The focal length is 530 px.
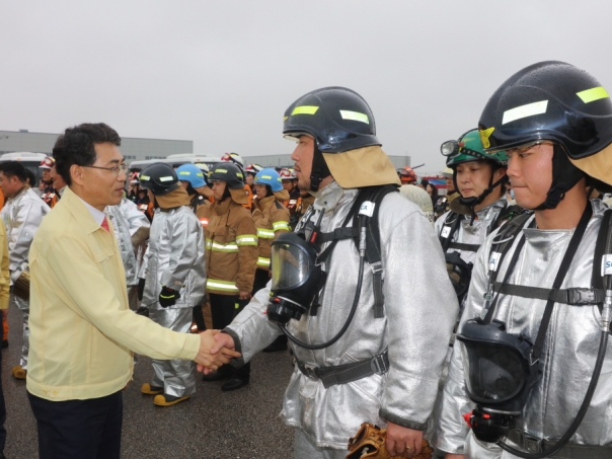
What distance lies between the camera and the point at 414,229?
2.35 metres

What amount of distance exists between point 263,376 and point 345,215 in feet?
14.1

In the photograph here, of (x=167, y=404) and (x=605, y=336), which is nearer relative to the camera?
(x=605, y=336)

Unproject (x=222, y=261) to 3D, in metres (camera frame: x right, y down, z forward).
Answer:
(-1.01, 0.39, 6.35)

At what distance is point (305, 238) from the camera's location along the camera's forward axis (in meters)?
2.77

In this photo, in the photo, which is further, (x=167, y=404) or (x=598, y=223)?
(x=167, y=404)

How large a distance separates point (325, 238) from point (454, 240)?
1.65 m

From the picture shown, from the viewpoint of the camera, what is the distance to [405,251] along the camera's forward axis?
231cm

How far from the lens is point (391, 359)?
2278 millimetres

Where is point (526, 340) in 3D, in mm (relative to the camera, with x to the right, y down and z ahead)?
(721, 365, 1746)

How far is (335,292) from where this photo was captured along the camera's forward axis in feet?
7.95

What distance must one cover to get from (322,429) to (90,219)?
167 centimetres

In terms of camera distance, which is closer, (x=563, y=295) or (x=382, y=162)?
(x=563, y=295)

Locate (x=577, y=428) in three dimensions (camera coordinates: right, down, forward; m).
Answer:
(0.85, 0.63, 1.69)

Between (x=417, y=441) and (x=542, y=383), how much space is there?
0.65m

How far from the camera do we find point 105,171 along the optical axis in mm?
3009

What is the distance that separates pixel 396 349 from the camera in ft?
7.40

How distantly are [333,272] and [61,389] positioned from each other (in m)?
1.54

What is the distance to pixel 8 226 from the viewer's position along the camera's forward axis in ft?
21.2

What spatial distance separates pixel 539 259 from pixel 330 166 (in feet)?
3.65

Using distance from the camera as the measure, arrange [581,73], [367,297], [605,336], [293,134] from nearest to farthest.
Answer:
[605,336], [581,73], [367,297], [293,134]

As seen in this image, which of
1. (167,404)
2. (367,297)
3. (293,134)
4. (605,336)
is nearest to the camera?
(605,336)

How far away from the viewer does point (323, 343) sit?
7.95ft
